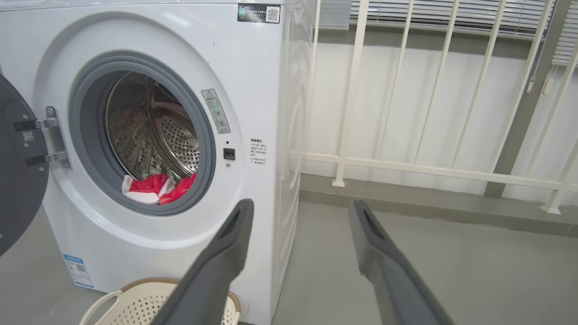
The picture puts the white railing at pixel <421, 167> at a depth of 133 cm.
From the lens, pixel <400, 59> is about 126 cm away.
The camera is separated from pixel <352, 170> by 154 cm.
Comparing how far pixel <484, 193> and pixel <195, 71> are from the camera, the nearer is pixel <195, 71>.
The camera is separated from pixel <75, 199> by 57 cm.
The z-distance from the camera to pixel <193, 72> is 45 cm.
